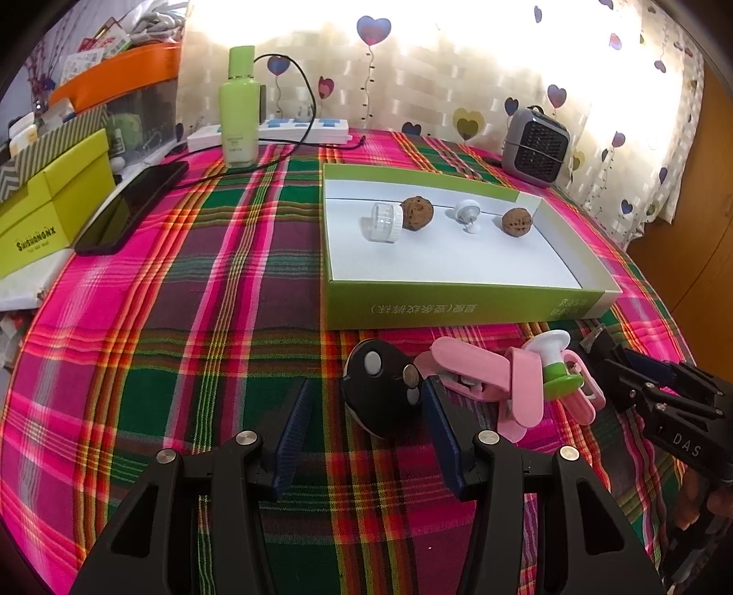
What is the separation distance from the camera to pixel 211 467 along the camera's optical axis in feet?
0.206

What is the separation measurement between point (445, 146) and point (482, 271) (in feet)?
1.224

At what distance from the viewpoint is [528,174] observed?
382mm

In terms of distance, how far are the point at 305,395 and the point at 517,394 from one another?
0.094 m

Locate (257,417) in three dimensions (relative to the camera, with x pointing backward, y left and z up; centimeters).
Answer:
(-11.4, 4.9, -4.8)

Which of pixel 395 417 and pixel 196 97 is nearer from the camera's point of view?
pixel 395 417

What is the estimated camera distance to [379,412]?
0.107 meters

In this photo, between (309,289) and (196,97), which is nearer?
(309,289)

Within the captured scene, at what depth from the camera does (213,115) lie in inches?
15.30

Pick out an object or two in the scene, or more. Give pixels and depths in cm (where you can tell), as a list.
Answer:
- power strip (284, 131): 33.2 cm
- white knob (467, 214): 22.8 cm
- plaid cloth (183, 284): 15.6 cm
- clear roll (386, 223)
- phone (133, 206): 19.4 cm
- green bottle (238, 108): 22.6 cm

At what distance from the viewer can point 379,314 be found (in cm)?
14.1

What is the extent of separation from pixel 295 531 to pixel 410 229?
215mm

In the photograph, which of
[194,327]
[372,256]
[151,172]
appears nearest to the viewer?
[194,327]

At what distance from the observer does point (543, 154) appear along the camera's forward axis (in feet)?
1.149

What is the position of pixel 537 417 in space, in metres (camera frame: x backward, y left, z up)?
(-0.106, -0.079, -0.049)

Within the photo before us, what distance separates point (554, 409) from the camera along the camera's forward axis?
132 mm

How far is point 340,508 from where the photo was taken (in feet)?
0.306
